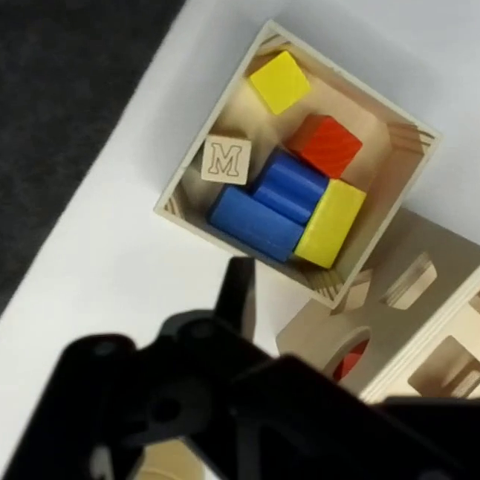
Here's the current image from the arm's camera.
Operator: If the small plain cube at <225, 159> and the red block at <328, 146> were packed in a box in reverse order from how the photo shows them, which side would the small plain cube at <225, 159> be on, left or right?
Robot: Right.
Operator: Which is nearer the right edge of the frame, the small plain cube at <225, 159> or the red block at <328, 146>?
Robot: The red block.
